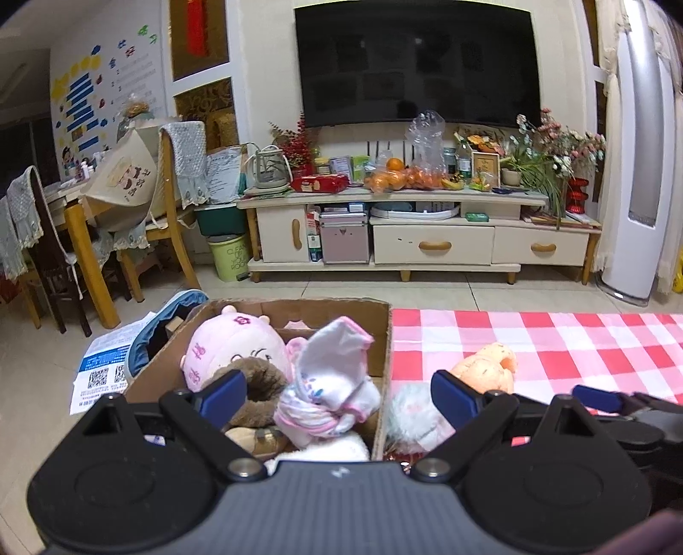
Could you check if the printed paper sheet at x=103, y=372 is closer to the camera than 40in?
yes
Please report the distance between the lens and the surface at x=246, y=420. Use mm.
192mm
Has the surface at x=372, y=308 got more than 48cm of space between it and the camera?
no
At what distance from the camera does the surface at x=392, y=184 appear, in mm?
1153mm
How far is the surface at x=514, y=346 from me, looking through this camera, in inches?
14.0in
